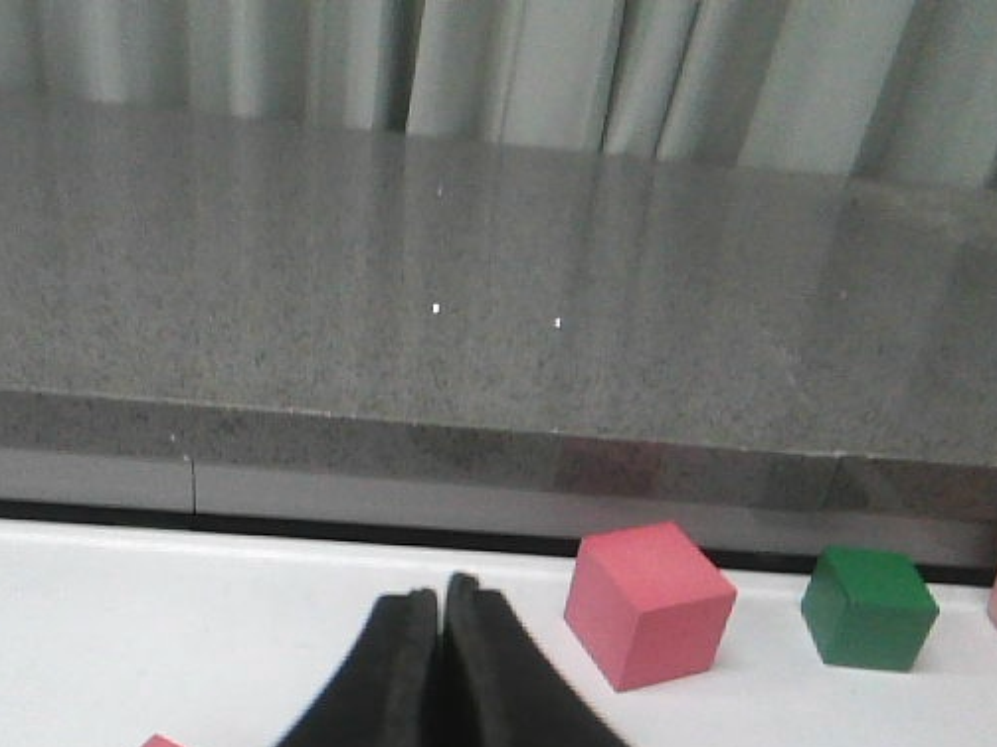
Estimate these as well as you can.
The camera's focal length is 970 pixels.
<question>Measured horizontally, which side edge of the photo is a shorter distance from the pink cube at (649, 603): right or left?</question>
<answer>right</answer>
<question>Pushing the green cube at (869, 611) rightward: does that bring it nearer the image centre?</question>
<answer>no</answer>
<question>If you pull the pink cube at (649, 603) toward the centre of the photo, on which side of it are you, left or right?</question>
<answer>left</answer>
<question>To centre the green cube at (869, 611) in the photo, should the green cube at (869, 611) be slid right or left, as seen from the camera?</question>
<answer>left</answer>
